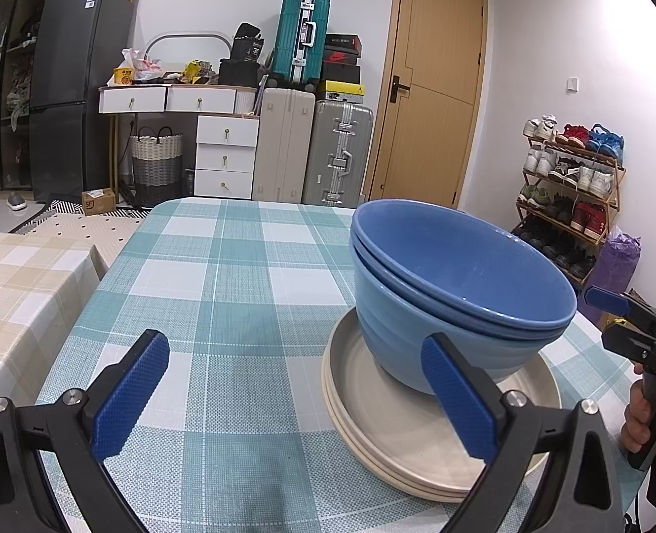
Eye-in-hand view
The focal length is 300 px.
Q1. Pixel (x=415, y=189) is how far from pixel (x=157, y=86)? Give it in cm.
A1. 278.9

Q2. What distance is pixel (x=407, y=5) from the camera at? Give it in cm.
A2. 216.5

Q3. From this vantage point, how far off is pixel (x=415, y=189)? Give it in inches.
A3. 128.0

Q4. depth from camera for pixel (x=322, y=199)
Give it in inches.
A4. 95.0

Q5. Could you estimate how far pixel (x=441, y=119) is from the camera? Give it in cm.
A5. 290.3

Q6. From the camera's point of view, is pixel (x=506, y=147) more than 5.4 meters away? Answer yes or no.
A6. no

